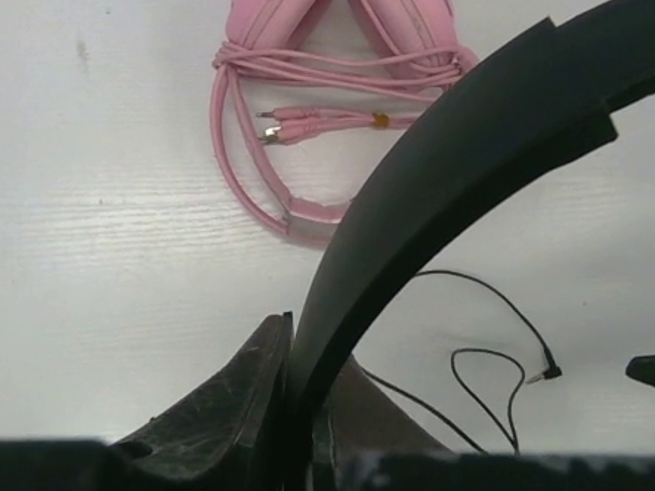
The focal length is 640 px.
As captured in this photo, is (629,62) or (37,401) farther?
(37,401)

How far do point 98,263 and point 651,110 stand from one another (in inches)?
17.80

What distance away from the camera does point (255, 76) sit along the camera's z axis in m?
0.461

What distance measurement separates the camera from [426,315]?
1.628ft

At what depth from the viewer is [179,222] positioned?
0.480 meters

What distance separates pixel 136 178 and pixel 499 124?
440 mm

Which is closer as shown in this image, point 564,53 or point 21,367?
point 564,53

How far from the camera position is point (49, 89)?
1.551ft

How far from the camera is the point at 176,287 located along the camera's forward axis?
478 millimetres

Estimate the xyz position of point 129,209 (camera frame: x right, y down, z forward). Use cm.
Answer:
(-14.7, -2.7, 47.6)

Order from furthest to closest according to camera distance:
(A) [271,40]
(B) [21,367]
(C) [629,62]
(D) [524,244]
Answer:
(D) [524,244]
(B) [21,367]
(A) [271,40]
(C) [629,62]

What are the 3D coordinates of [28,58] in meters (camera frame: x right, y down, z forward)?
(-0.220, -0.137, 0.472)

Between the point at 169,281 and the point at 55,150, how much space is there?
0.418 feet

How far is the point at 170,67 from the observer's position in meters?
0.482

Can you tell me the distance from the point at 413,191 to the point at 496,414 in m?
0.462

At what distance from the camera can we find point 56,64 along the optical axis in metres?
0.474

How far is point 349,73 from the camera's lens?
1.421 ft

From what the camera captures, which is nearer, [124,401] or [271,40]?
[271,40]

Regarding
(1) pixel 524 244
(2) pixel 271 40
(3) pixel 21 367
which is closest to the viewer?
(2) pixel 271 40

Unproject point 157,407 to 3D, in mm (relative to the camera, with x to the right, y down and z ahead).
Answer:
(-126, 120, 474)

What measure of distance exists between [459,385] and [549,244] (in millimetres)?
132

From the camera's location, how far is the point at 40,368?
0.466 m

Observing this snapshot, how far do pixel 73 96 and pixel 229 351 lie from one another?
221mm
